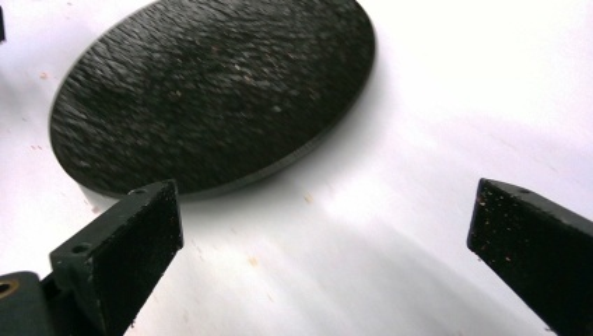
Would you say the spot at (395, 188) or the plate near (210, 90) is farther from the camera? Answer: the plate near (210, 90)
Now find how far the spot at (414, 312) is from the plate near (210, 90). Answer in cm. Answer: 17cm
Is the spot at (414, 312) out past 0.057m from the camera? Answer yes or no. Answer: yes
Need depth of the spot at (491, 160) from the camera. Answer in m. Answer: 0.15m
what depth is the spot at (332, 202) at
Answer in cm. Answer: 15cm
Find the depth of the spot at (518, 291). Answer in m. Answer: 0.07m
